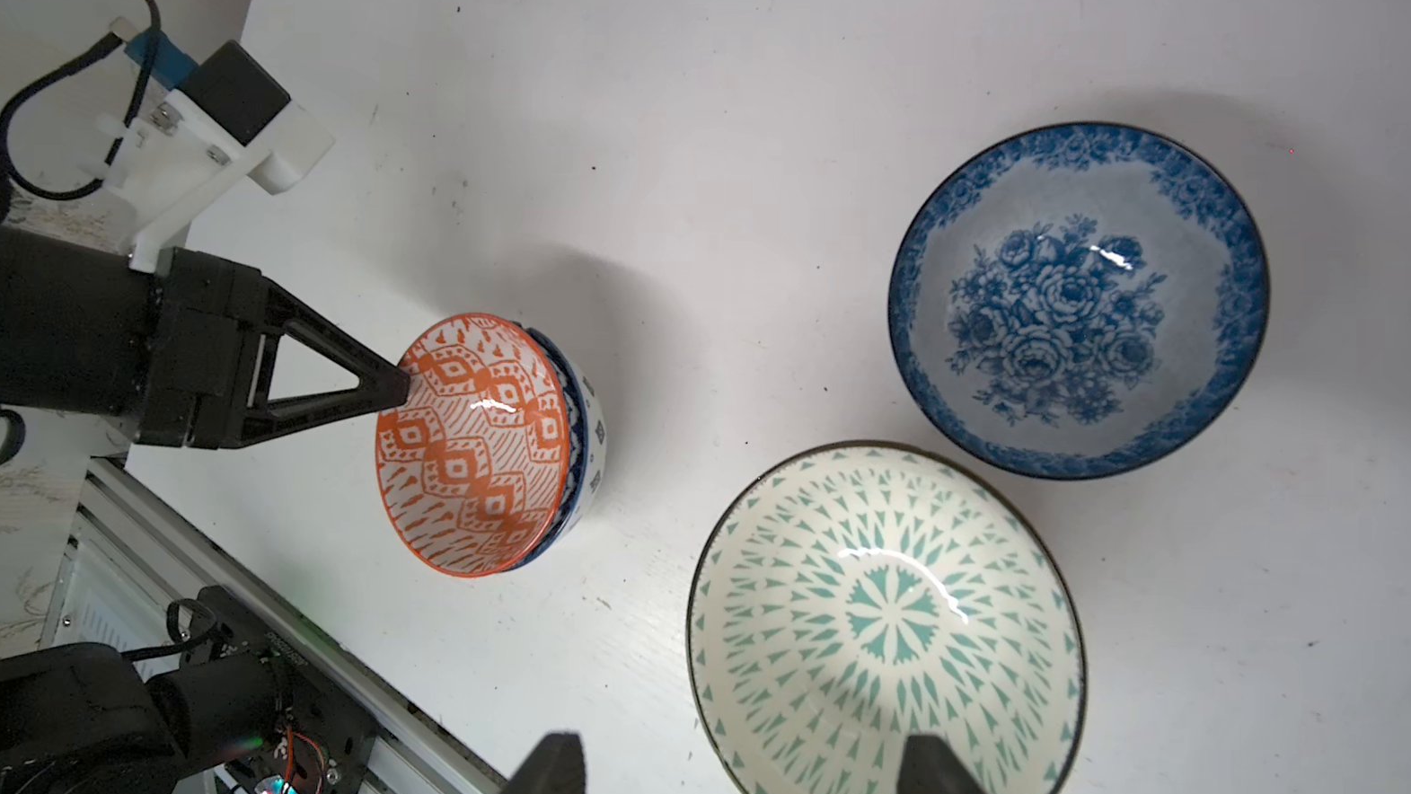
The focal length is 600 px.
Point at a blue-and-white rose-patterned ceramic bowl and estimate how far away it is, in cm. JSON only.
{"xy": [1080, 271], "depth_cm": 24.7}
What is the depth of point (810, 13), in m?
0.311
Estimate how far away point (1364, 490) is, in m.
0.219
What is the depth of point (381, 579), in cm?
40.1
